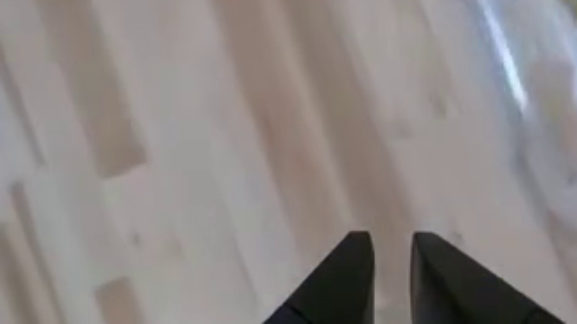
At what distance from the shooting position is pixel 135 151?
430 mm

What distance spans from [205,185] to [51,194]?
0.444 feet

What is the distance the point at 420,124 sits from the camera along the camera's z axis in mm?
351

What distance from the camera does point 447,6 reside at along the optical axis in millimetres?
336

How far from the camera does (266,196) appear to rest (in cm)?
39.5

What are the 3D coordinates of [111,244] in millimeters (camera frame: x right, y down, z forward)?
(-132, 62, 448)

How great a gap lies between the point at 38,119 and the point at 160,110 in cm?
10.8

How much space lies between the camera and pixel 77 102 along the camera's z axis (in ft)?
1.453

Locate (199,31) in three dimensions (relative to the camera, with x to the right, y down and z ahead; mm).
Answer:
(-59, -89, 398)

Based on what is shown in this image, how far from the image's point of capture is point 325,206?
1.248 ft

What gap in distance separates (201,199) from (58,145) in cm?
12.7

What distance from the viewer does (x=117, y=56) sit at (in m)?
0.425

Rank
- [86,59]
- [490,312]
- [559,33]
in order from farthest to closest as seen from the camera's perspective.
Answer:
[86,59]
[559,33]
[490,312]

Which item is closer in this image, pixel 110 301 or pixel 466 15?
pixel 466 15

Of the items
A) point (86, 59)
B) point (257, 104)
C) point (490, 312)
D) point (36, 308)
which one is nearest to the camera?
point (490, 312)

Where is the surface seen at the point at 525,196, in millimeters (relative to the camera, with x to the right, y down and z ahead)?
(141, 20, 332)

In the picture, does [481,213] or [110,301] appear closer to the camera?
[481,213]

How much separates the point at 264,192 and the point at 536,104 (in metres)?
0.183

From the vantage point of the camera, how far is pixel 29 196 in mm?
471

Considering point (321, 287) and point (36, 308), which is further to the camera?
point (36, 308)

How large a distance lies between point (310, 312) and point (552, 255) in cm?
30.2

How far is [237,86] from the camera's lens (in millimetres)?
393

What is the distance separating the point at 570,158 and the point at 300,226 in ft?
0.572
